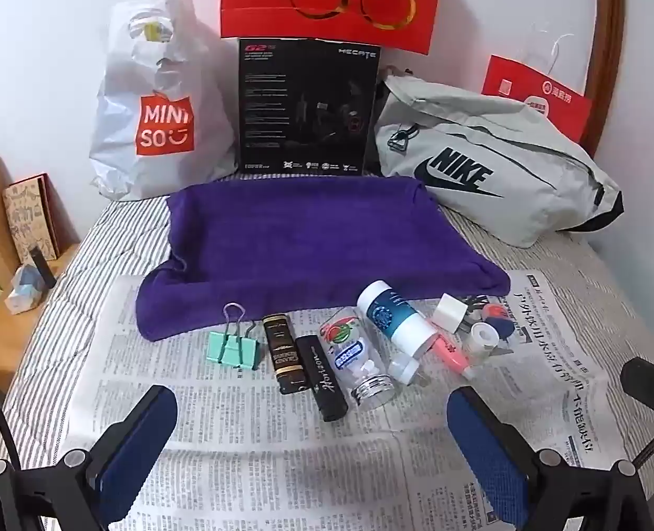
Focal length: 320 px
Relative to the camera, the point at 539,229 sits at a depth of 0.42 meters.
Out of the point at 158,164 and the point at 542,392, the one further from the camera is the point at 158,164.
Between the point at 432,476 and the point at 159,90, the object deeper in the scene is the point at 159,90.
